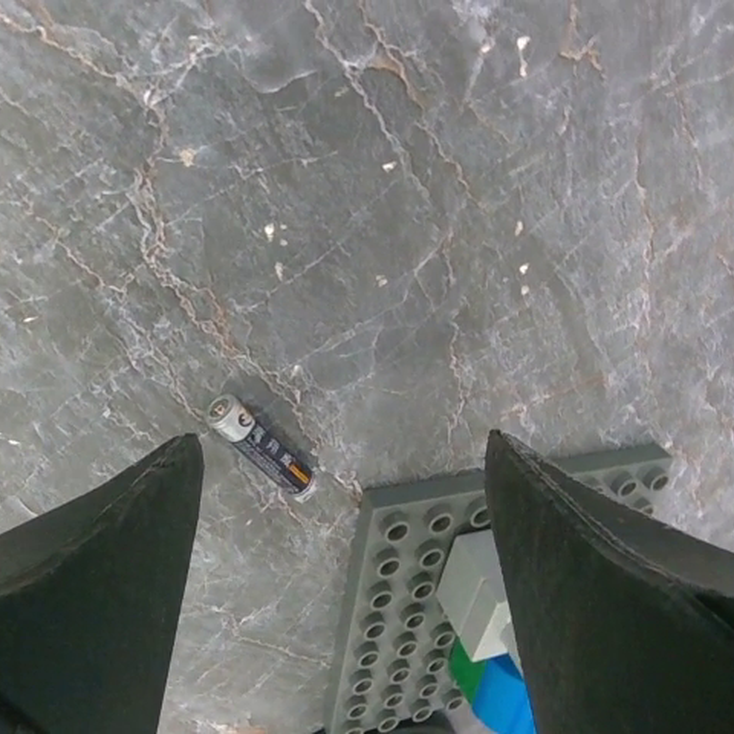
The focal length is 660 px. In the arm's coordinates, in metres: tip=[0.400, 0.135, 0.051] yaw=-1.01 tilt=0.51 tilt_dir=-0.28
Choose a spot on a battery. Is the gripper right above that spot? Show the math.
Battery: pixel (230, 419)
Going straight down, the gripper lands at: (287, 363)
Gap right in the picture: about -0.019 m
Gap up in the picture: about -0.007 m
Picture right, in the arm's axes = (cos(yaw), sin(yaw)) = (cos(-1.01), sin(-1.01)) = (0.532, -0.847)
Picture up, in the arm's axes = (-sin(yaw), cos(yaw)) = (0.847, 0.532)
Move = gap right * picture right + gap up * picture up = -0.019 * (0.532, -0.847) + (-0.007) * (0.847, 0.532) = (-0.016, 0.012) m
Goal = tip + move = (0.400, 0.135) + (-0.016, 0.012) = (0.384, 0.147) m
Length of the move = sqrt((-0.016)^2 + 0.012^2) = 0.02000 m
Lined up (within 0.02 m)? 0.02000 >= 0.02, so no
